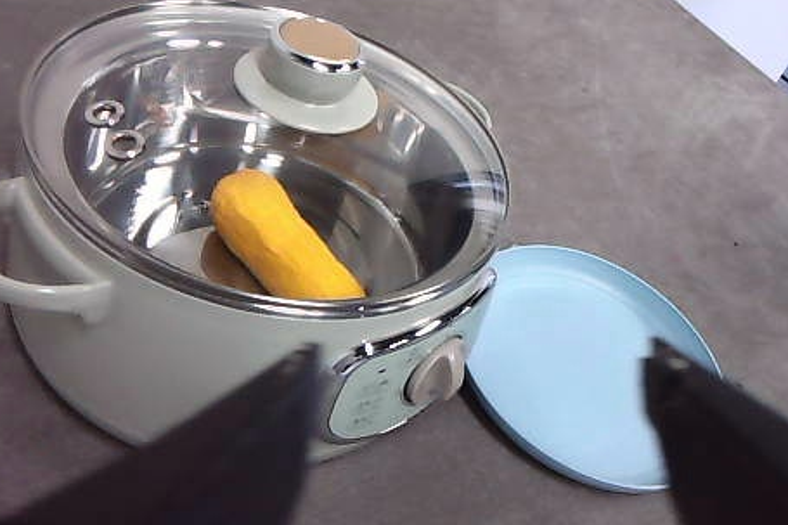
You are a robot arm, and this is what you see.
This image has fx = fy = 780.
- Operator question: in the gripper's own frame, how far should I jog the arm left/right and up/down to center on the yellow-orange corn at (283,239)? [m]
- 0.105 m to the left / 0.088 m down
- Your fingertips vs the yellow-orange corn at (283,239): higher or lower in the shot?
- lower
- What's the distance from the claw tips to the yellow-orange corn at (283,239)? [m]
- roughly 0.297 m
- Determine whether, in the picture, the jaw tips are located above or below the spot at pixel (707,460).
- above
